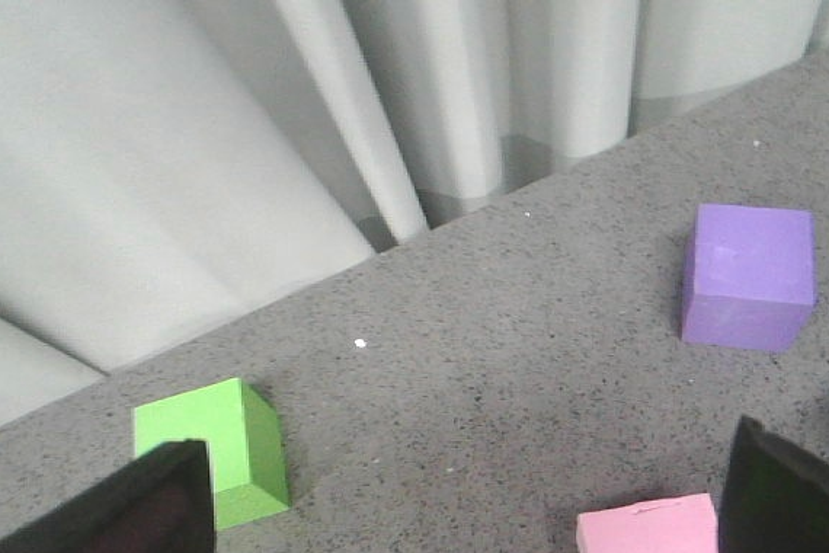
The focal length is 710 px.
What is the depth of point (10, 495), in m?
0.437
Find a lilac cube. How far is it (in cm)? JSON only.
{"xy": [748, 291], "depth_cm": 37.4}
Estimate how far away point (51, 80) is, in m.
0.303
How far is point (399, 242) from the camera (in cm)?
49.5
